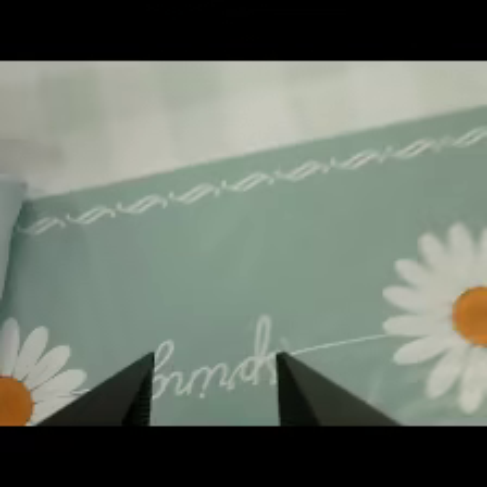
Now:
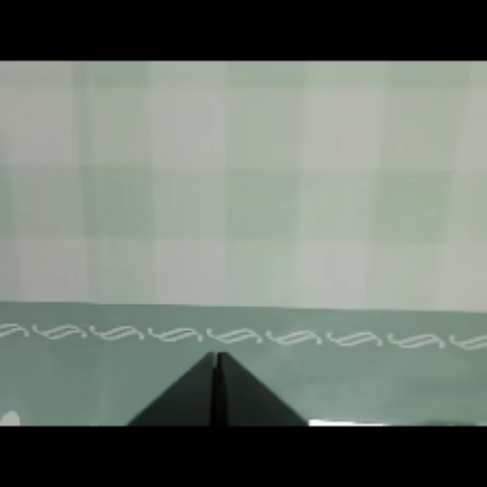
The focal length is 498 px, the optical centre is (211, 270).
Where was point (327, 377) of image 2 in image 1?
[305, 226]
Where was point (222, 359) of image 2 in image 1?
on the gripper
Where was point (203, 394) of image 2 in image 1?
on the gripper
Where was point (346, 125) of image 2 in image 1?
out of view
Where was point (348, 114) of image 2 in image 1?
out of view
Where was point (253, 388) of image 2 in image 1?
on the gripper
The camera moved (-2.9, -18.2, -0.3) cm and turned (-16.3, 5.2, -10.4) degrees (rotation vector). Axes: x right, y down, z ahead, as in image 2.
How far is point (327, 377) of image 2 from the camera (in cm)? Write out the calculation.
Same point in image 1: (305, 226)
Lens distortion: small
With the camera's turn undone = (305, 226) rotated by (16.3, -5.2, 10.4) degrees = (283, 93)
Disparity in y = 93 − 377 = -284 px
Pixels from centre = 93 − 270 = -177 px
Depth = (focal length × move down − pixels from centre × move ahead) / disparity = (498 × (-18.2) − (-177) × (-0.3)) / (-284) = (-9063.6 − 53.1) / (-284) = -9116.7 / (-284) = 32.1 cm
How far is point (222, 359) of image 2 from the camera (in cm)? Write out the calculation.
Same point in image 1: it moves with the camera, so can't triangulate
Depth by eye ≈ 18.7 cm
